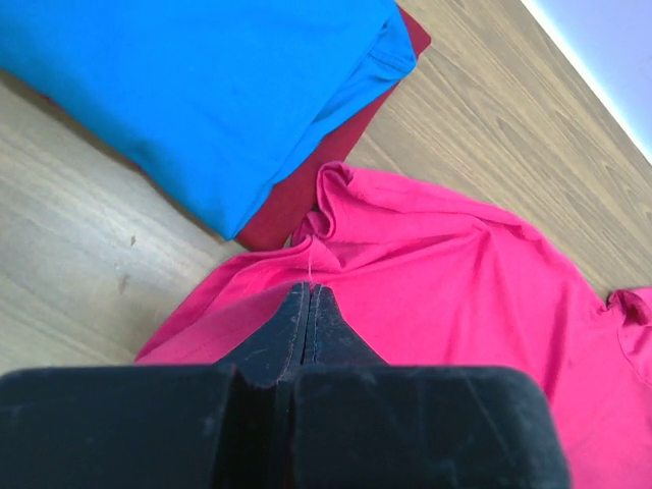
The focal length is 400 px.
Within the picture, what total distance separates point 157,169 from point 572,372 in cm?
40.9

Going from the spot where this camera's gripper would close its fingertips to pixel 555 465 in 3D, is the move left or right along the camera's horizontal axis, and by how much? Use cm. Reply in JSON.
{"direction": "right", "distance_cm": 2.3}

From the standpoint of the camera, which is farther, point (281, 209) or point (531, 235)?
point (531, 235)

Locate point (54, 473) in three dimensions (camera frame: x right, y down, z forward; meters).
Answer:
(-0.020, 0.016, 0.029)

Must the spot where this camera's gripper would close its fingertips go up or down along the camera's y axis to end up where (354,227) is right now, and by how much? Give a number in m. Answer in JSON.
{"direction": "up", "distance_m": 0.032}

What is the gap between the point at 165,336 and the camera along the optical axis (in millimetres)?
234

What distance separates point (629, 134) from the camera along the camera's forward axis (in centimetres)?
48.4

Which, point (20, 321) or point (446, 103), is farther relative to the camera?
point (446, 103)

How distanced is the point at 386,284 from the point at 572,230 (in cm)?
24.5

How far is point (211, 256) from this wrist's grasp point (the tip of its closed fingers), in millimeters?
126

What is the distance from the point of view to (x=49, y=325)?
0.700 feet

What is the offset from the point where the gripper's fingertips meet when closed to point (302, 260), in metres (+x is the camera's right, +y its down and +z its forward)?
(-0.011, -0.010, 0.105)

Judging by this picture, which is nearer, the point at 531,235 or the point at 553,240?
the point at 531,235

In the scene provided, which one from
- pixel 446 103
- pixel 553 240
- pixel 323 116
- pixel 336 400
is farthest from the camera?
pixel 553 240

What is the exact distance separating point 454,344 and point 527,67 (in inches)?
11.77

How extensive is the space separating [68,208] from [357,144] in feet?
0.650

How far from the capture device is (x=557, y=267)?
39.0cm

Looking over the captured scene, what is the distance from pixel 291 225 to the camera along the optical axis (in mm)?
265

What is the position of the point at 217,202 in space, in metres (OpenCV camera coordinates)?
(-0.065, -0.028, 0.234)

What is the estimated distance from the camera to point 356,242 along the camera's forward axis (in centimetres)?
28.0

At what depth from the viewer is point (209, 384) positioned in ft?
0.112

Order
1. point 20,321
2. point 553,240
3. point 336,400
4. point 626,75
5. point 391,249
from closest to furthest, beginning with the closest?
1. point 336,400
2. point 20,321
3. point 391,249
4. point 553,240
5. point 626,75

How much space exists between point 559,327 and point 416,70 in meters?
0.278

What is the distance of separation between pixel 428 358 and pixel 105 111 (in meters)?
0.274

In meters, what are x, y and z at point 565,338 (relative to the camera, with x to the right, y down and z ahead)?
(0.229, 0.085, 0.381)

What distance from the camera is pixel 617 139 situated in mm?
472

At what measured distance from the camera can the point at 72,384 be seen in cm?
3.3
